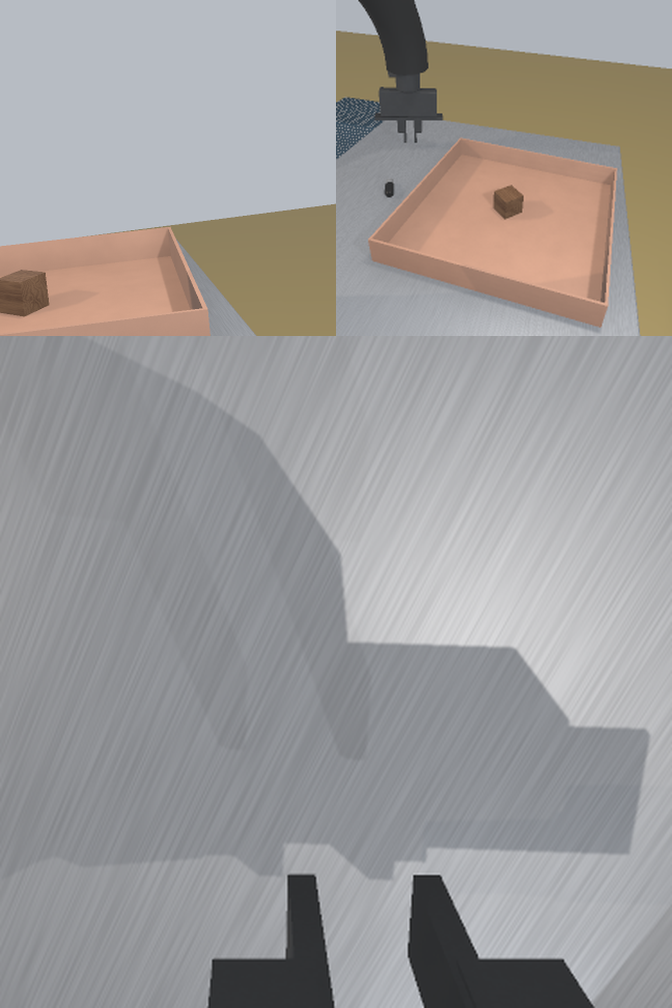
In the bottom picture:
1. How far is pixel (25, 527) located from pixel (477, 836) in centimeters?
9.9
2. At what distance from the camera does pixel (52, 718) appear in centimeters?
13.0
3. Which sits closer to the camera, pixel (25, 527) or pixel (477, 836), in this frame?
pixel (25, 527)
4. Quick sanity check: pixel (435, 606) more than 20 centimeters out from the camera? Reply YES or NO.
NO
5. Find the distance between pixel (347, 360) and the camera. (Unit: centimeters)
11.7
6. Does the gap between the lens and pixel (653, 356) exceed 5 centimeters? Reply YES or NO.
YES
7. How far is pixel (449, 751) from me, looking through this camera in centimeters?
13.6
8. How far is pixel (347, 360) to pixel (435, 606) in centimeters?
4.3
